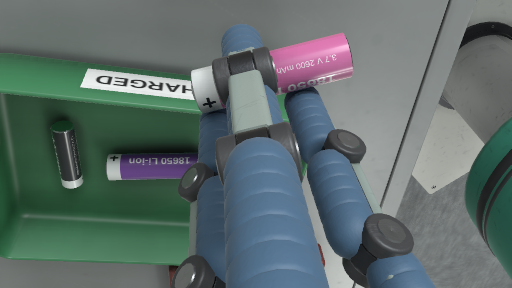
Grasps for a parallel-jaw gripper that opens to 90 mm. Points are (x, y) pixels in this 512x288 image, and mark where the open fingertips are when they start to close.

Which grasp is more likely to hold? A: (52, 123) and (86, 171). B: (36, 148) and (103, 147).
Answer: B

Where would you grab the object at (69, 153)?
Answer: [[42, 150], [98, 151]]

